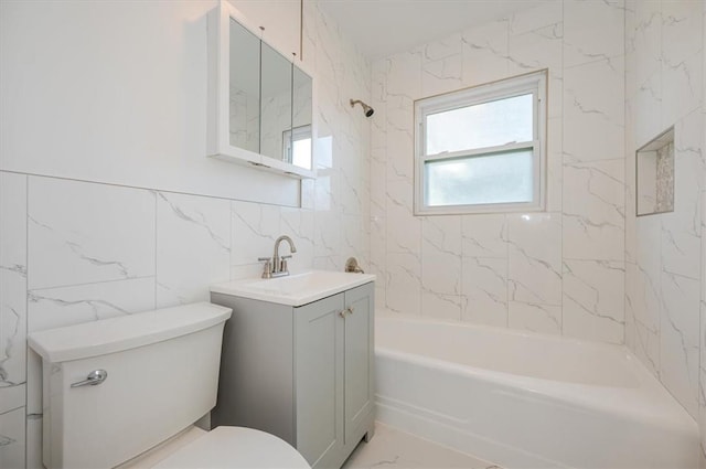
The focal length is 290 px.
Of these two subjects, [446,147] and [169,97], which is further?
[446,147]

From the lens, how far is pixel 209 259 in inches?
50.2

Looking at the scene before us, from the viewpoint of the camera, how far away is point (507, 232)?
6.72ft

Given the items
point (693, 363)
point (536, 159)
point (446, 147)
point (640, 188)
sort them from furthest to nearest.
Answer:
1. point (446, 147)
2. point (536, 159)
3. point (640, 188)
4. point (693, 363)

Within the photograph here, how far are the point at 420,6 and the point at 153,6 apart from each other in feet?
5.29

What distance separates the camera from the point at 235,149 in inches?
51.1

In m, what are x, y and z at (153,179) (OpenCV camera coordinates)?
(-0.74, -0.20, 1.08)

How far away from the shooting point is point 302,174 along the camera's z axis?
1.70m

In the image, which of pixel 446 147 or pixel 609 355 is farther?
pixel 446 147

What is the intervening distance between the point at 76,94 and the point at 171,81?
1.07 feet

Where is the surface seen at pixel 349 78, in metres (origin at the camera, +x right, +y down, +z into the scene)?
(-0.03, -1.21, 2.29)

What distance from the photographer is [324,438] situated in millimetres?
1180

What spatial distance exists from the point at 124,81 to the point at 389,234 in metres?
1.94

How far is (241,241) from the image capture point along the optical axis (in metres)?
1.42

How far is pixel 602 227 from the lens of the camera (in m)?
1.80

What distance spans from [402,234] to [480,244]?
24.2 inches

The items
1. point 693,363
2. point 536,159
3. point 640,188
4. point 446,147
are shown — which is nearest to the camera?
point 693,363

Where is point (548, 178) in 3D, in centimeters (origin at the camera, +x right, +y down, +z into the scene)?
(129, -37, 194)

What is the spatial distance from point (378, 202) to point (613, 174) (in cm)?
157

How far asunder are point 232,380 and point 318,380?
1.15 ft

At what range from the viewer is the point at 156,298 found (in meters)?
1.09

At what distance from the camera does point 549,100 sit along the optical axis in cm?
193

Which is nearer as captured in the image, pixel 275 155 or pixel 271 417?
pixel 271 417
